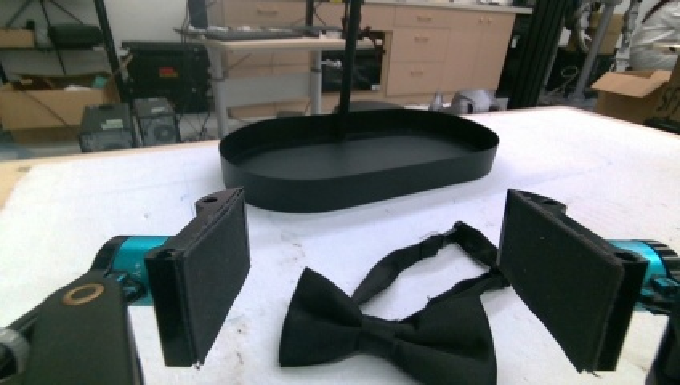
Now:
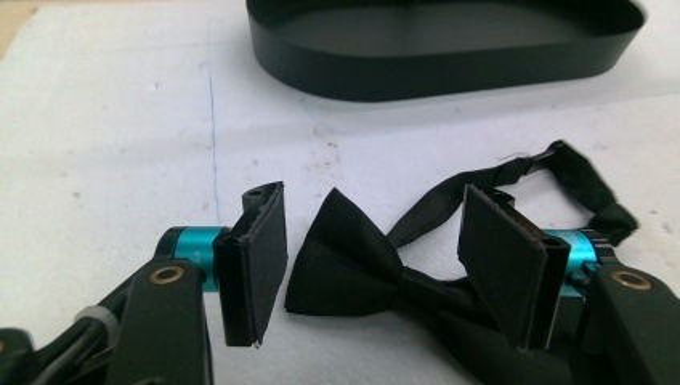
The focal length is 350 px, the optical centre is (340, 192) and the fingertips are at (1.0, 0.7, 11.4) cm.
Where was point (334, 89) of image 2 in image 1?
[292, 205]
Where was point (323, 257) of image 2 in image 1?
[303, 319]
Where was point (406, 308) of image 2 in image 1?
[370, 345]
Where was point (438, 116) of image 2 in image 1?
[373, 216]
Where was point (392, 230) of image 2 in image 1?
[353, 295]
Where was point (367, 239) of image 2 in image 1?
[335, 297]
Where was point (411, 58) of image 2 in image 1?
[347, 177]
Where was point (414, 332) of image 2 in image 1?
[380, 366]
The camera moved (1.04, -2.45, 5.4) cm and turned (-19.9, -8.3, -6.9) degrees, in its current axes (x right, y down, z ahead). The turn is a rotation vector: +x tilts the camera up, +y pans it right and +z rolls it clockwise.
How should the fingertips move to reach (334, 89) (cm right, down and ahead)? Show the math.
Same point in image 1: (292, 205)
Lens distortion: small
With the camera's turn undone = (292, 205) rotated by (19.9, 8.3, 6.9) degrees = (349, 77)
Disparity in x = 349 - 334 = 15 px
Pixels from centre = 349 - 340 = 9 px
Depth = (focal length × move right - pixels from centre × move ahead) / disparity = (350 × 1.04 - 9 × 5.4) / 15 = (364 - 48.6) / 15 = 315.4 / 15 = 21.0 cm
Right of the camera = (x - centre x) × depth / focal length = (334 - 340) × 21.0 / 350 = -0.4 cm
Down from the camera = (y - centre y) × depth / focal length = (89 - 192) × 21.0 / 350 = -6.2 cm
Offset = (right, down, depth) - fingertips = (-0.4, -6.2, 21.0) - (1.0, 0.7, 11.4) = (-1.4, -6.9, 9.6) cm
Would closing now pinch that exact spot? no
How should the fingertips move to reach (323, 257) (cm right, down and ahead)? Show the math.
Same point in image 1: (303, 319)
Lens distortion: small
With the camera's turn undone = (303, 319) rotated by (19.9, 8.3, 6.9) degrees = (348, 190)
Disparity in y = 190 - 257 = -67 px
Pixels from centre = 190 - 192 = -2 px
Depth = (focal length × move down - pixels from centre × move ahead) / disparity = (350 × (-2.45) - (-2) × 5.4) / (-67) = (-857.5 - (-10.8)) / (-67) = -846.7 / (-67) = 12.6 cm
Right of the camera = (x - centre x) × depth / focal length = (323 - 340) × 12.6 / 350 = -0.6 cm
Down from the camera = (y - centre y) × depth / focal length = (257 - 192) × 12.6 / 350 = 2.3 cm
Offset = (right, down, depth) - fingertips = (-0.6, 2.3, 12.6) - (1.0, 0.7, 11.4) = (-1.6, 1.6, 1.2) cm
Would closing now pinch that exact spot? no
